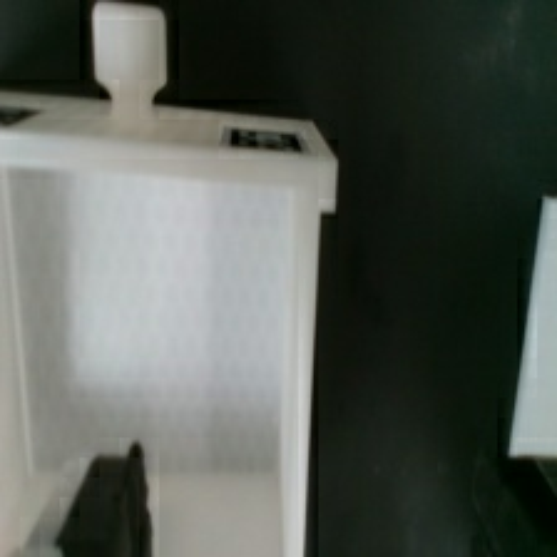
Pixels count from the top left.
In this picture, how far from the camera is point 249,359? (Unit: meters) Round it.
0.16 m
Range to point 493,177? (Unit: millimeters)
153 mm
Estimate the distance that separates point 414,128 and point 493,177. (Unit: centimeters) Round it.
3 cm
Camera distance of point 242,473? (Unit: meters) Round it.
0.17 m
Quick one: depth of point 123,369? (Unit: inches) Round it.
6 in
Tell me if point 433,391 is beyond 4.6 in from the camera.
yes
